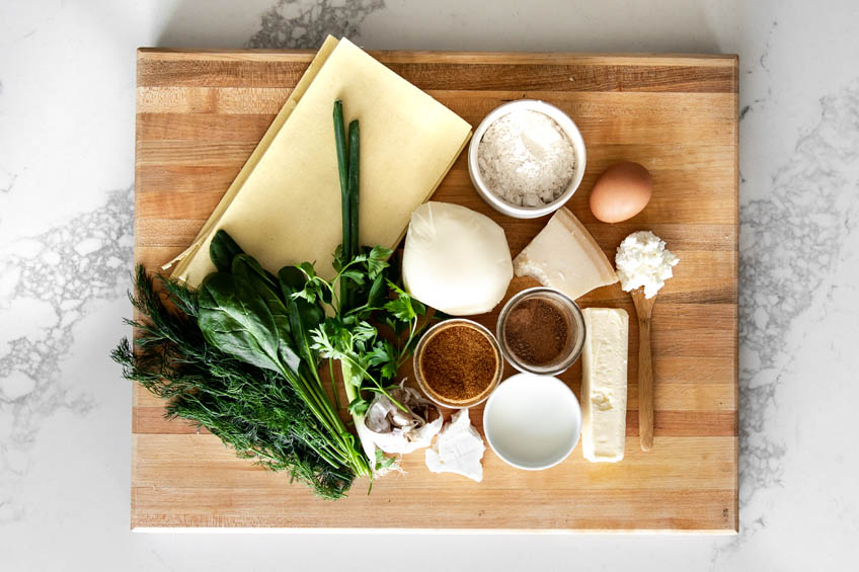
80 mm of clearance, enough for the stick of butter at x=604, y=383? Return a boolean.
True

The white bowl at x=566, y=130 — how wide is it in reality? Roughly is fine.
92 mm

In actual size, not how it looks in the picture, is the herb bunch at x=223, y=390 or the stick of butter at x=604, y=383 bigger?
The herb bunch

